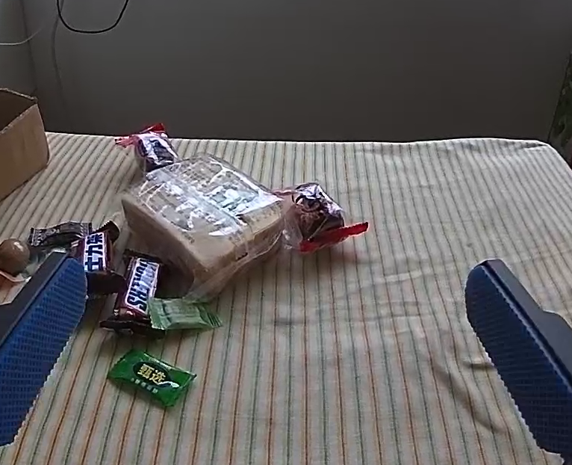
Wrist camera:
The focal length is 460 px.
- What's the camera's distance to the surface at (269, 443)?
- ~22.6 centimetres
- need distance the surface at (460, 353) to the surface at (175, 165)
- ~24.8 centimetres
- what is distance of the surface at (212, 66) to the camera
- ~78.2 centimetres
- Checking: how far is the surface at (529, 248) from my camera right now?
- ~33.4 centimetres
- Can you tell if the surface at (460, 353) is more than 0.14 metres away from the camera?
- Yes
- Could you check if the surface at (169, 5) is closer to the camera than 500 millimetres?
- No
